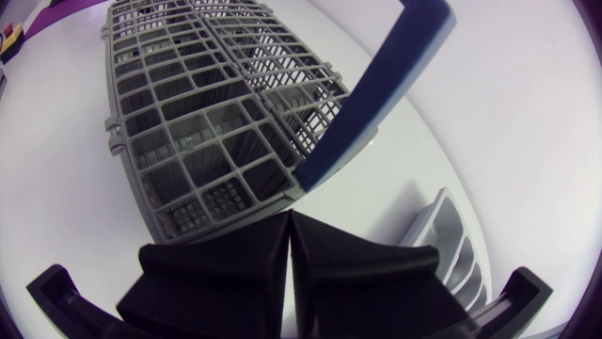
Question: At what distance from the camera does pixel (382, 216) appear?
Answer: 26.6 centimeters

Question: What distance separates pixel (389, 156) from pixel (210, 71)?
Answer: 30.9 centimeters

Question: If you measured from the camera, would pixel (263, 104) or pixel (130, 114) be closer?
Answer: pixel (130, 114)

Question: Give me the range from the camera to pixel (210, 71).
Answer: 11.1 centimeters

